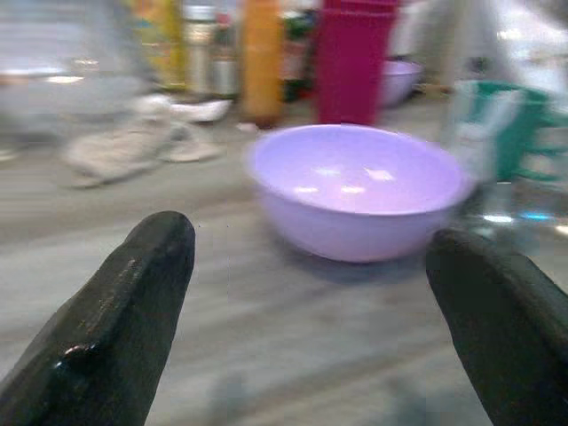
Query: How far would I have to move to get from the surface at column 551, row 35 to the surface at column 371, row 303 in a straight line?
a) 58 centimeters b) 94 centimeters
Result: a
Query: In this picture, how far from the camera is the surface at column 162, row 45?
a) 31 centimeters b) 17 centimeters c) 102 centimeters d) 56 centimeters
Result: d
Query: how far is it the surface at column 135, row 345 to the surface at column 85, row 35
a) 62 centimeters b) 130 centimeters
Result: a
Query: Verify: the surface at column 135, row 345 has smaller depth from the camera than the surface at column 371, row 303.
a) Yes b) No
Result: a
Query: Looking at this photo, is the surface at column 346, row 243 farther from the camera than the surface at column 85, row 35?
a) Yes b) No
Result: b
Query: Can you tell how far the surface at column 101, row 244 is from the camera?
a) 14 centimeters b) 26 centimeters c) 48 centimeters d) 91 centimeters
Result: b
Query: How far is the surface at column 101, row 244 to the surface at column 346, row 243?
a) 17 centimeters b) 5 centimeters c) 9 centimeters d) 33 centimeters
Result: a
